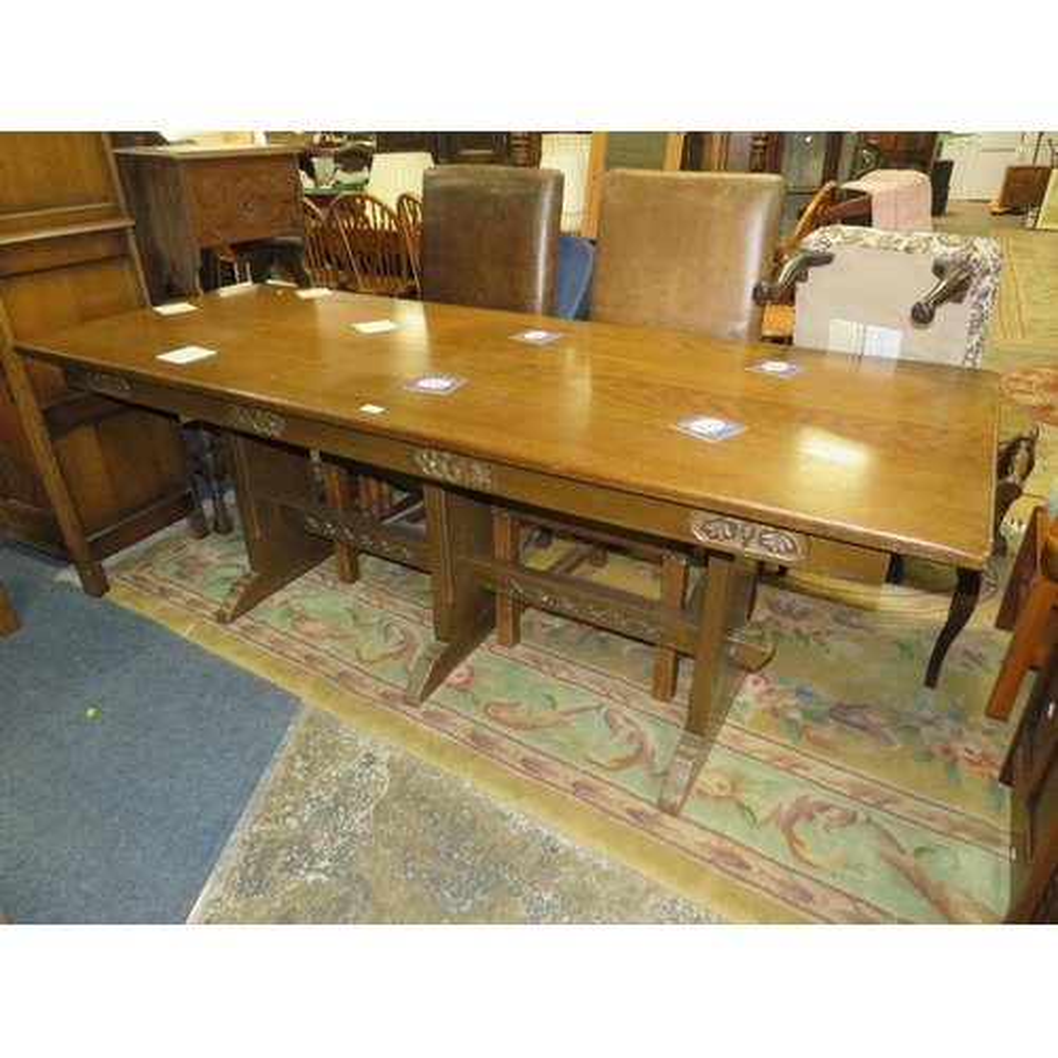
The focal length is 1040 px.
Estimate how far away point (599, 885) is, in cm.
175.4
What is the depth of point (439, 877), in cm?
177.7
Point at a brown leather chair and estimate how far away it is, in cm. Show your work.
Position in the image: (665, 288)
Edge pixels: (508, 644), (707, 174)
Span in the image = √((707 - 508)² + (644 - 174)²) = 510 px
Physical span ≈ 108.0 cm
Distance = focal length · physical span / span in the image = 1040 · 108.0 / 510 = 220.2 cm
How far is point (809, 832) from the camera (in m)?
1.833
